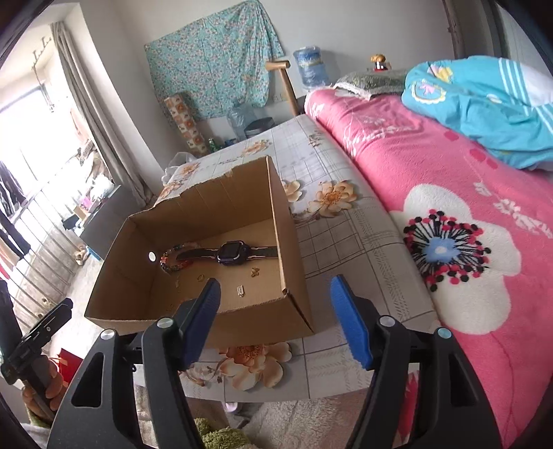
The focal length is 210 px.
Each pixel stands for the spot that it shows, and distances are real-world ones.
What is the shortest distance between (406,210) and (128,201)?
1880 mm

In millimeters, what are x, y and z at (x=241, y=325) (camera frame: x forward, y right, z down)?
(170, -28, 83)

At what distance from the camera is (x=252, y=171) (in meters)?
0.312

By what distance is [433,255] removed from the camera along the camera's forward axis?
0.654ft

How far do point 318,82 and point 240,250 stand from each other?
1866 millimetres

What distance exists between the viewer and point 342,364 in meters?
0.177

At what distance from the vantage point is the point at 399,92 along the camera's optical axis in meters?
0.573

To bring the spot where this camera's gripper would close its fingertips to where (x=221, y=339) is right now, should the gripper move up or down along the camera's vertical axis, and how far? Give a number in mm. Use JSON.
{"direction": "down", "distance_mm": 83}

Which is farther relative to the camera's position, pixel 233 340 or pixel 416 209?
pixel 416 209

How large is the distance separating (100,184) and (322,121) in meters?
1.854

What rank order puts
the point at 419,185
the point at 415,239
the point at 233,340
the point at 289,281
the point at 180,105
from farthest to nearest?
the point at 180,105
the point at 419,185
the point at 415,239
the point at 233,340
the point at 289,281

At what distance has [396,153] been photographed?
1.080 ft

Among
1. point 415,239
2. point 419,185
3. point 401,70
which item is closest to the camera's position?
point 415,239

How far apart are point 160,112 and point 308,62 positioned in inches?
59.94

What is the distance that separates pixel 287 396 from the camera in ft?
0.573

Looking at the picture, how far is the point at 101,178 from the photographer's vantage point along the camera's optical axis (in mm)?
1402

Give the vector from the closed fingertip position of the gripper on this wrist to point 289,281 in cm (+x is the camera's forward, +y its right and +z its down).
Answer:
(2.7, 1.0, 0.3)

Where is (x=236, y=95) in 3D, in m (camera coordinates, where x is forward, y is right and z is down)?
(1.794, -0.374, -1.324)

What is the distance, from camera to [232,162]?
0.630 m

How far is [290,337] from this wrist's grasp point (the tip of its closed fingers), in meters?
0.114

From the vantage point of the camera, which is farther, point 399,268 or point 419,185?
point 419,185

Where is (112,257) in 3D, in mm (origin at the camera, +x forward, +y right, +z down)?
(286, -278, 49)

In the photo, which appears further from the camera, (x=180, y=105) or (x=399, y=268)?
(x=180, y=105)

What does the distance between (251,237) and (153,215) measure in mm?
190

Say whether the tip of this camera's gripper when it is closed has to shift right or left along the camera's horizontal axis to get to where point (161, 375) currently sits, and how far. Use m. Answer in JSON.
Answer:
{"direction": "left", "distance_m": 0.034}

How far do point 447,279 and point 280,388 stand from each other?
0.219 metres

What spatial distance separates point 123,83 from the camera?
3.820 ft
